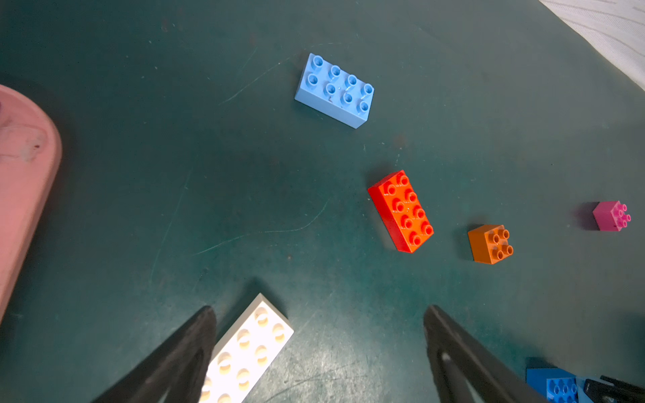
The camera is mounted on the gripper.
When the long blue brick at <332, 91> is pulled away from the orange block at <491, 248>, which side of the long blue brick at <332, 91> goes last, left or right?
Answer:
right
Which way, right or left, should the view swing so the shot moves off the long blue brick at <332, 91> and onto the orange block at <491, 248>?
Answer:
right
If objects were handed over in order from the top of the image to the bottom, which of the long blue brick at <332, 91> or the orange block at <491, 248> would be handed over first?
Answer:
the long blue brick
